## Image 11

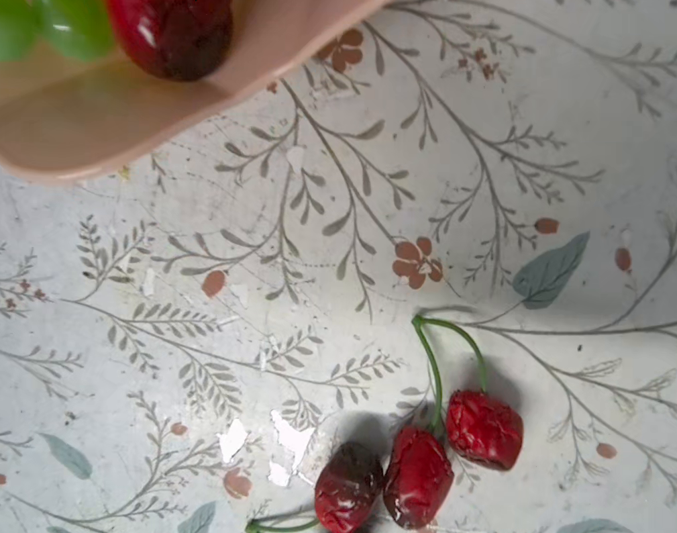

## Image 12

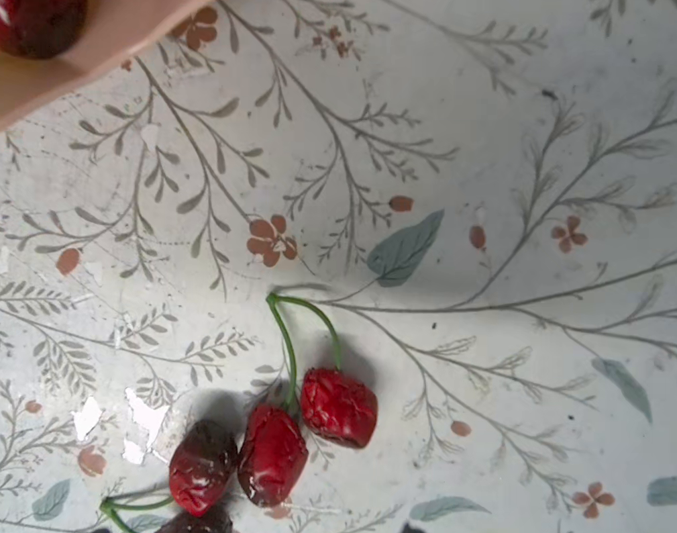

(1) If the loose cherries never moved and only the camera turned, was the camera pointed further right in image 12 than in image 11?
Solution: Yes
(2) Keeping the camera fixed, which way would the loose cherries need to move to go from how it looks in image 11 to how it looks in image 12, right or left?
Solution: Left
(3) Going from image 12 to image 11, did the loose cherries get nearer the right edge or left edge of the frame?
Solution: Right edge
